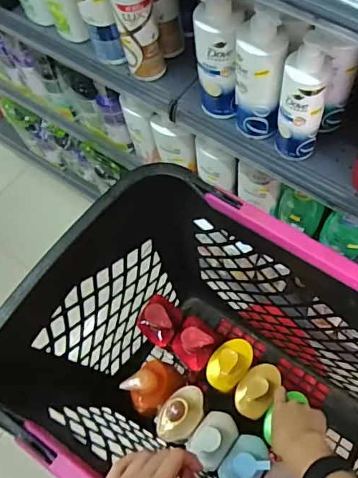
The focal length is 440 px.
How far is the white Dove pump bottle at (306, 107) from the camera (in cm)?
66.1
